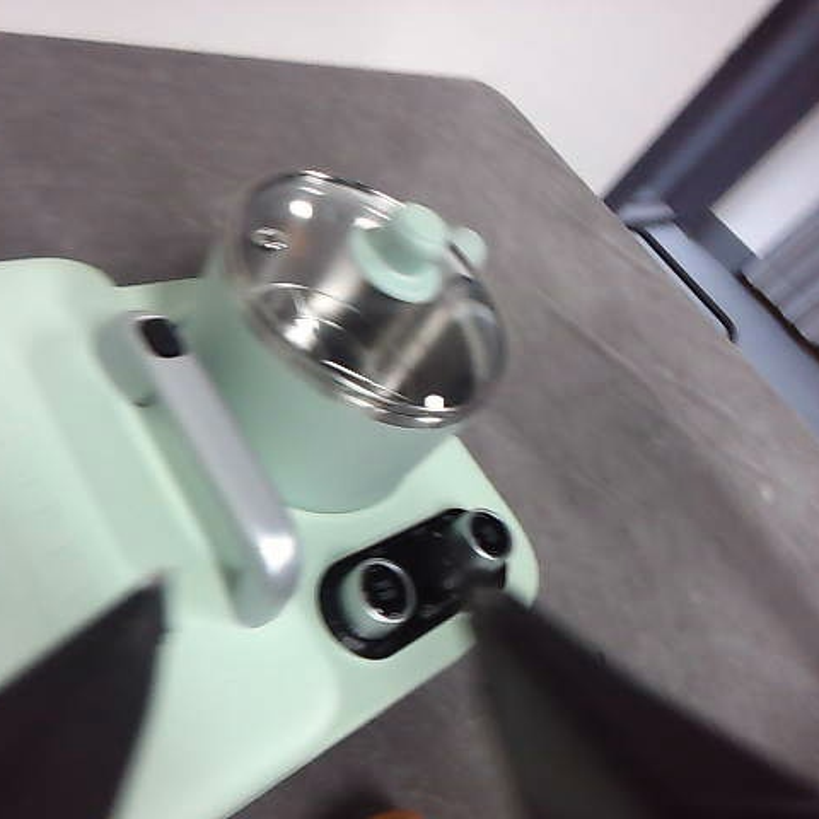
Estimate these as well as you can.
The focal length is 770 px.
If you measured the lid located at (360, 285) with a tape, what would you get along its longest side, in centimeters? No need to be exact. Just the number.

15

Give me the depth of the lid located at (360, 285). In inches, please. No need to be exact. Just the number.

14

